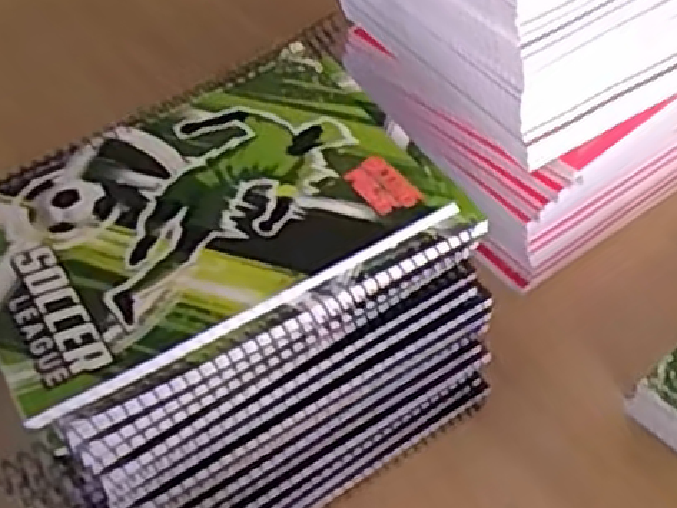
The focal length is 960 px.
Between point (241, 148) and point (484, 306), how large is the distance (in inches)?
6.01

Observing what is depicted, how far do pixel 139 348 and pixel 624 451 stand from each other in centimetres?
27.5

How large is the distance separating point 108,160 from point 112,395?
14.5 centimetres

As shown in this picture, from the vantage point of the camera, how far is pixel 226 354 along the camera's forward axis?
1.352 ft

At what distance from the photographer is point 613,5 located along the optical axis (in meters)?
0.501

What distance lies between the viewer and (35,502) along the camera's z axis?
400 millimetres

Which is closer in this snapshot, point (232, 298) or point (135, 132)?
point (232, 298)

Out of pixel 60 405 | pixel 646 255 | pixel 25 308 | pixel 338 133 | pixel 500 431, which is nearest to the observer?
pixel 60 405

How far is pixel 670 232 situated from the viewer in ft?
2.143

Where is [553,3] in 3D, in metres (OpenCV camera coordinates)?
(0.109, -0.127, 0.473)

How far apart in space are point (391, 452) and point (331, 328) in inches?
5.16

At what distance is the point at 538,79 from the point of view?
498 mm

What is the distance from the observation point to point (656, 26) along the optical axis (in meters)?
0.532

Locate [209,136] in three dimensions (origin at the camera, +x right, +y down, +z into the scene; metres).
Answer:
(-0.066, -0.061, 0.503)

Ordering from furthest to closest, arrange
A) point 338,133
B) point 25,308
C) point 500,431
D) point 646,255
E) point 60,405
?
1. point 646,255
2. point 500,431
3. point 338,133
4. point 25,308
5. point 60,405

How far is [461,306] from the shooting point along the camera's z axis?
0.500 metres

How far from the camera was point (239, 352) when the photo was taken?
0.414 metres

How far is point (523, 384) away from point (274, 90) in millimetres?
224

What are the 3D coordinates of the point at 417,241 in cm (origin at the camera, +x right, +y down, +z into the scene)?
(3.6, -0.6, 44.1)

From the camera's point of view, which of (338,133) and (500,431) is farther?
(500,431)

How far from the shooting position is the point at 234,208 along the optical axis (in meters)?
0.464

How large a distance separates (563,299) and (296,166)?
23.8 centimetres

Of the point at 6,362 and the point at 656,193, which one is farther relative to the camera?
the point at 656,193
